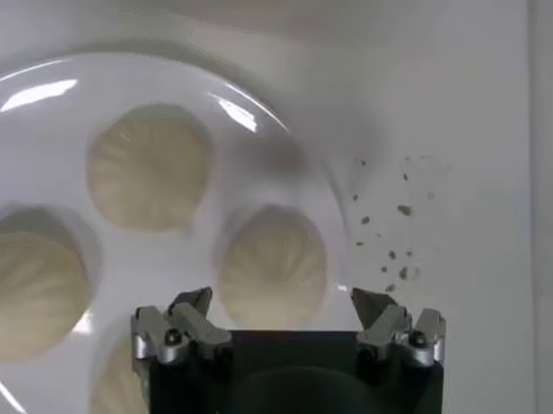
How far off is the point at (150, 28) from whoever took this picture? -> 0.276 m.
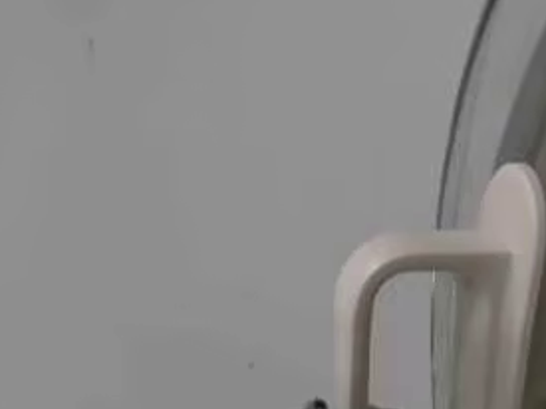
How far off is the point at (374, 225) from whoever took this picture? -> 0.495 m.
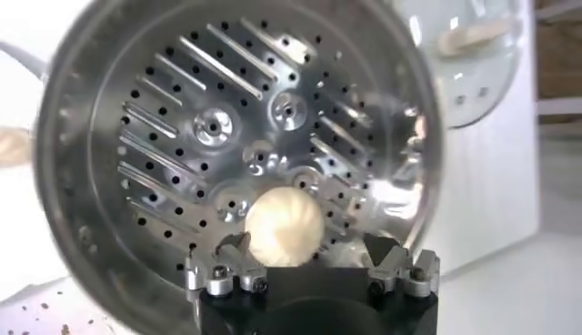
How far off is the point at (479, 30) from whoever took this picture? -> 0.425 m.
